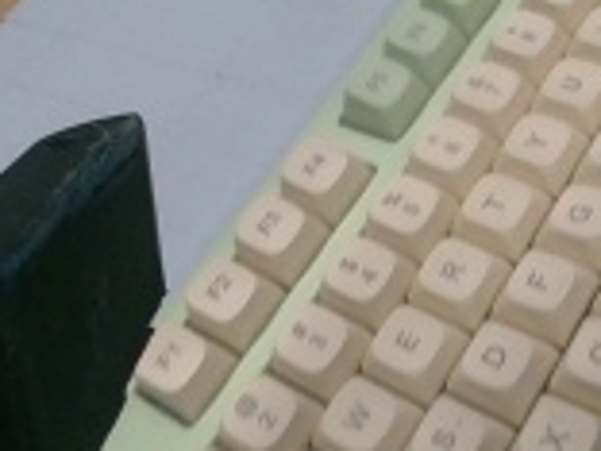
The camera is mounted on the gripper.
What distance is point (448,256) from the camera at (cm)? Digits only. 18.1
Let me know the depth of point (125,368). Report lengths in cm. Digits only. 10.0
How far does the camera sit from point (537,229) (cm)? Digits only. 18.1
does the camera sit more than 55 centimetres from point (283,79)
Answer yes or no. No
